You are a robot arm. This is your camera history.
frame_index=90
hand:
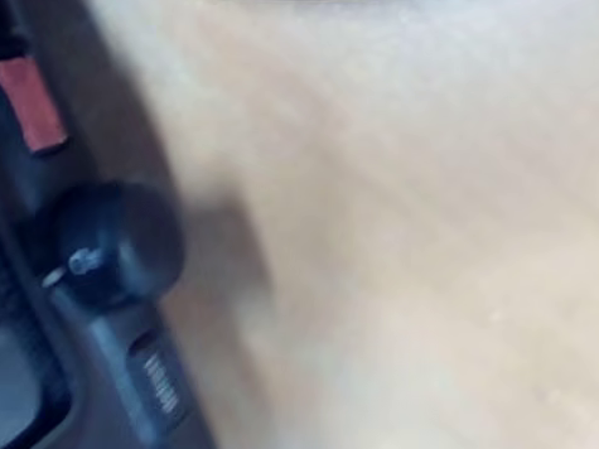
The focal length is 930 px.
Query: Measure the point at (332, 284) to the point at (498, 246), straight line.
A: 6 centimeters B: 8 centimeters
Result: A
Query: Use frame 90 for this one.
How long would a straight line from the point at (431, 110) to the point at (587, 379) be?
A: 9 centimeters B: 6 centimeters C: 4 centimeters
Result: A
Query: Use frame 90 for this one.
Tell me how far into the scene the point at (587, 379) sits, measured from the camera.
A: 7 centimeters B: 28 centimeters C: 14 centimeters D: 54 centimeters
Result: B
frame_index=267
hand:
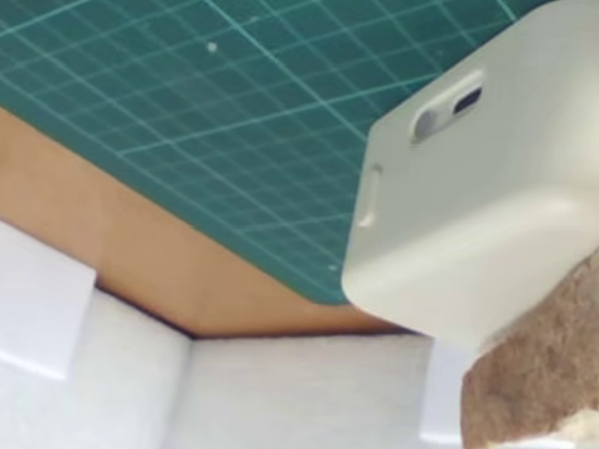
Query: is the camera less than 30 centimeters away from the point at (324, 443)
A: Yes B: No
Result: B
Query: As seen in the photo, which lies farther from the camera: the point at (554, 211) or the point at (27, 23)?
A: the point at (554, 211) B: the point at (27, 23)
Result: B
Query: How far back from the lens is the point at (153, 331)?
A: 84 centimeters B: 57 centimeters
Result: B
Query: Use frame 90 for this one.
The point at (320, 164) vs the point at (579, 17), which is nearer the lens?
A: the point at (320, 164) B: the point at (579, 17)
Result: B
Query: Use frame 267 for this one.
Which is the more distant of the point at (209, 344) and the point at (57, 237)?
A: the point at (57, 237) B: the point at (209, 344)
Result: B
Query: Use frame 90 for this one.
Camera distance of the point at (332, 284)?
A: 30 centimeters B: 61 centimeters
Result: A
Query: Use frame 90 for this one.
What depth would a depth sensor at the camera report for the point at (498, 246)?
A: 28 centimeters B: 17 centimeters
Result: A
